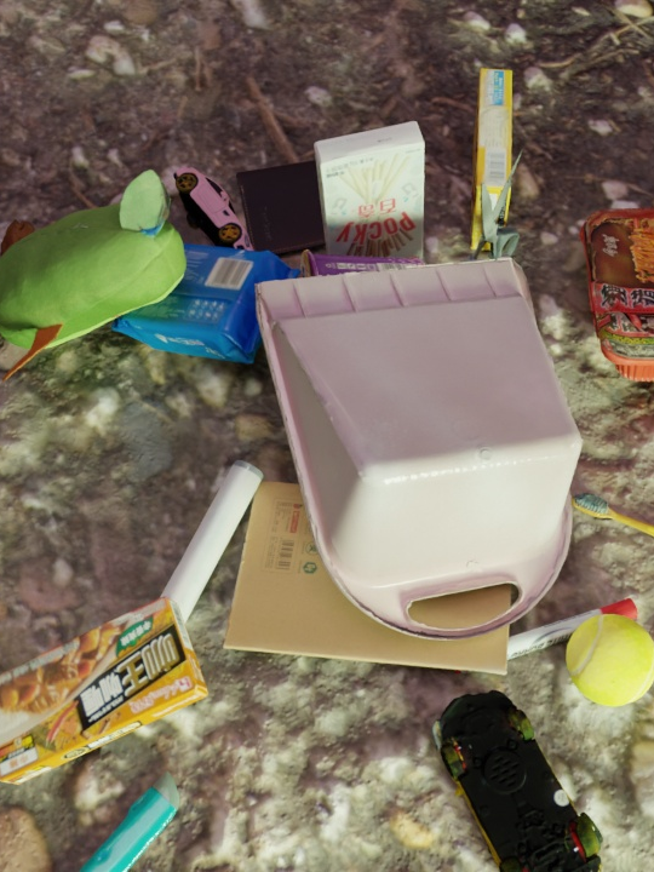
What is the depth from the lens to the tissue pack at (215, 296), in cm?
93.0
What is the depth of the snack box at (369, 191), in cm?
92.8
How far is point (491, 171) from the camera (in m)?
0.981
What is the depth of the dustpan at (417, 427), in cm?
83.8
